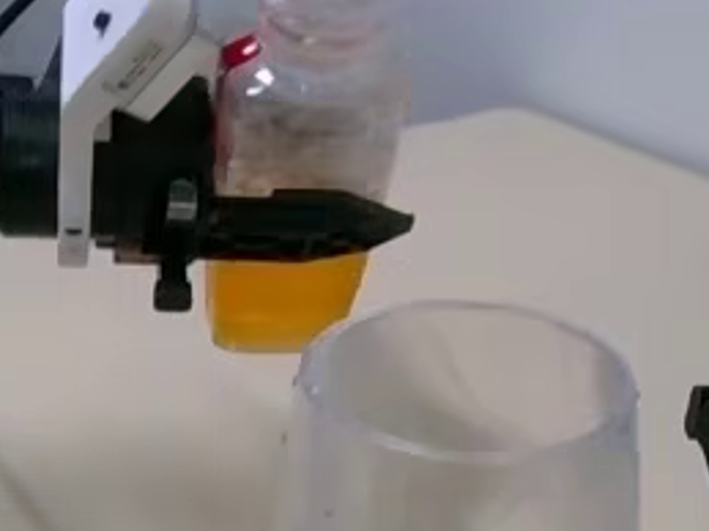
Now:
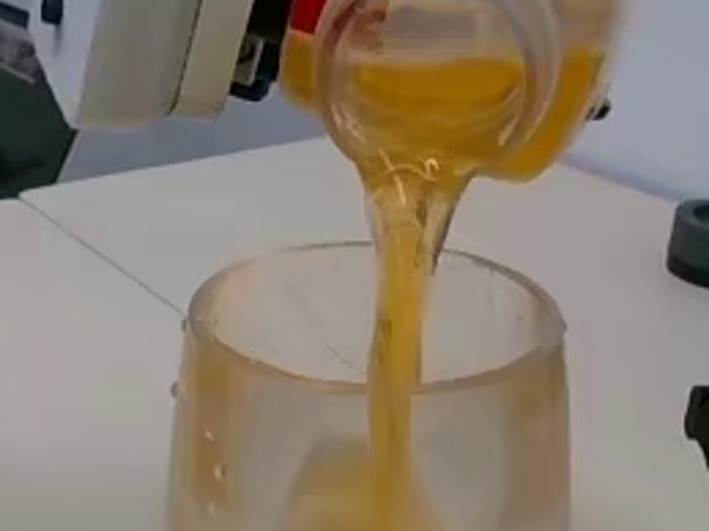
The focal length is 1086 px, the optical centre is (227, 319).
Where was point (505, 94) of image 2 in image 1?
moved
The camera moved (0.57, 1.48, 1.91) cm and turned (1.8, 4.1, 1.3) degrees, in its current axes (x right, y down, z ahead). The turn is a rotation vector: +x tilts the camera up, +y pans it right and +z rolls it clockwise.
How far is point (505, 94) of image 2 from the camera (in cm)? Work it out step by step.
Same point in image 1: it moved, so can't triangulate
Depth by eye ≈ 16.6 cm
